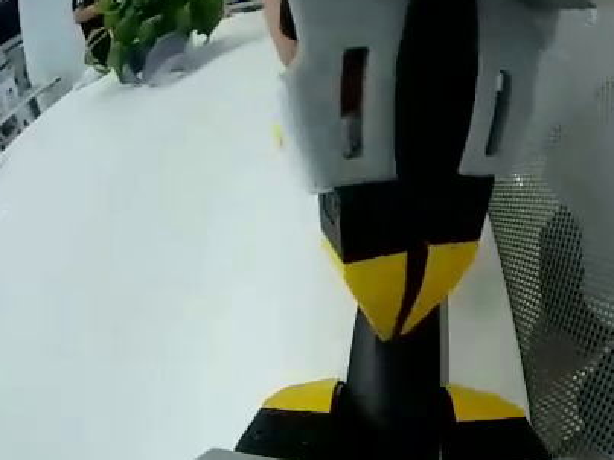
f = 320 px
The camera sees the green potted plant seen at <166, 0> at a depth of 19 inches.
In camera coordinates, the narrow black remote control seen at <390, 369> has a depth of 5 inches.
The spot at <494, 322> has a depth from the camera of 5 inches.
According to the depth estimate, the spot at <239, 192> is 9 inches from the camera.
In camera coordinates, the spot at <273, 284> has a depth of 7 inches.
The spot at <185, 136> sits 13 inches from the camera.
